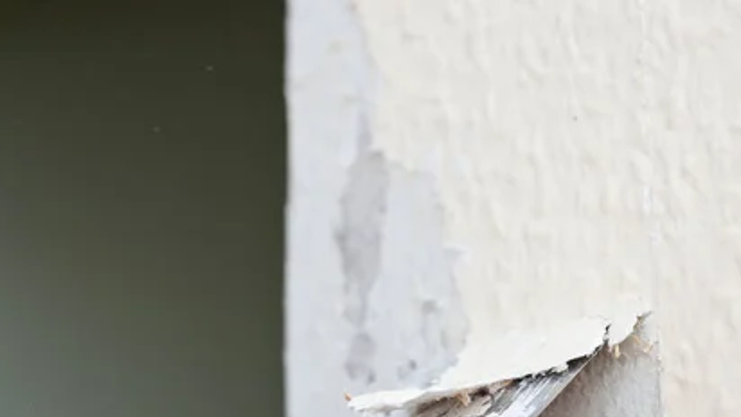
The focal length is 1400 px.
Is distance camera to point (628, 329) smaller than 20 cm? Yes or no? no
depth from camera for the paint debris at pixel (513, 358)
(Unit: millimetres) 282 mm
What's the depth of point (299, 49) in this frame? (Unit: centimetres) 36 cm
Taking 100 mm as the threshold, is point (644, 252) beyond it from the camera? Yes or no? yes
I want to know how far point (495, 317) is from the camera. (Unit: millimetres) 300 mm
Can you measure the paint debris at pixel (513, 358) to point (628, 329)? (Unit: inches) 1 in
